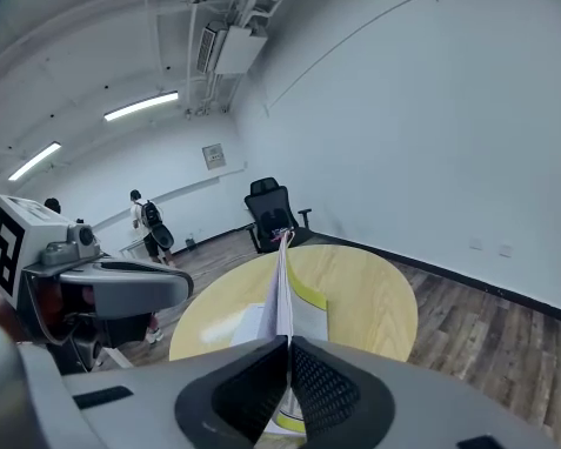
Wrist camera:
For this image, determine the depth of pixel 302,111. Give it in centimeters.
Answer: 202 cm
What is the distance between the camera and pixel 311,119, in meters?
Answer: 1.96 m
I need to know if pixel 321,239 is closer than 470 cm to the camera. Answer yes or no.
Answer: yes
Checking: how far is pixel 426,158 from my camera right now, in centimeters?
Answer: 105 cm
